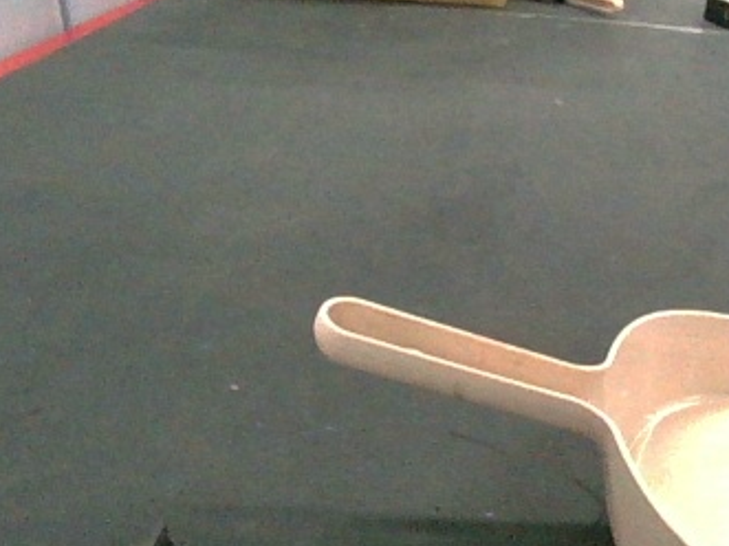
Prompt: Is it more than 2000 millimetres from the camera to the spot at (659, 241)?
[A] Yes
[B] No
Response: B

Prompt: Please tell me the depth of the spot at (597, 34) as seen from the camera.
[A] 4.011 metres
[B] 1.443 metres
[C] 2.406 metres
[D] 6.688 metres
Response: B

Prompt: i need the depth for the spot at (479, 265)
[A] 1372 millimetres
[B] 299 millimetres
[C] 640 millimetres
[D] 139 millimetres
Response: C

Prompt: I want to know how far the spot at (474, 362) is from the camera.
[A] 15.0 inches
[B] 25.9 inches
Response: A

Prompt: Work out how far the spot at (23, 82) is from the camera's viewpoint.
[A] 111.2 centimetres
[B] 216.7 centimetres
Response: A

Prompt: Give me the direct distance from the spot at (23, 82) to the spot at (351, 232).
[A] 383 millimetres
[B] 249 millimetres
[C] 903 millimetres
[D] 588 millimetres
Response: D

